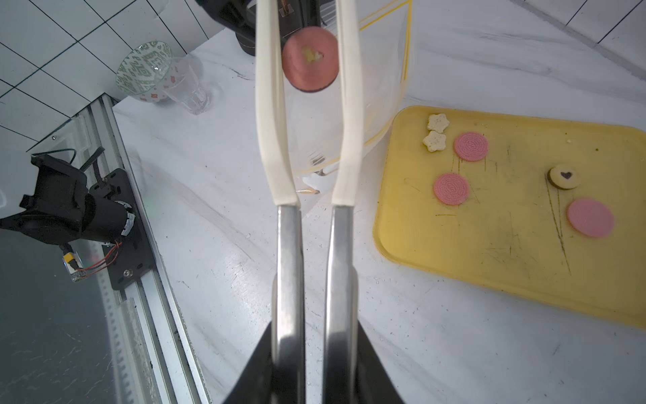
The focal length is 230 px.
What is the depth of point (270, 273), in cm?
31.4
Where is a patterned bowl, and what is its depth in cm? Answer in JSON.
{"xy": [144, 69], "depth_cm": 43.2}
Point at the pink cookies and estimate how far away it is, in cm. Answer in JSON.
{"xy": [470, 146], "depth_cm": 31.5}
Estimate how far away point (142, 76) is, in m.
0.43
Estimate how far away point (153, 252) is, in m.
0.35
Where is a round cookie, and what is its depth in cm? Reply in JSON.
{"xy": [563, 175], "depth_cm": 28.2}
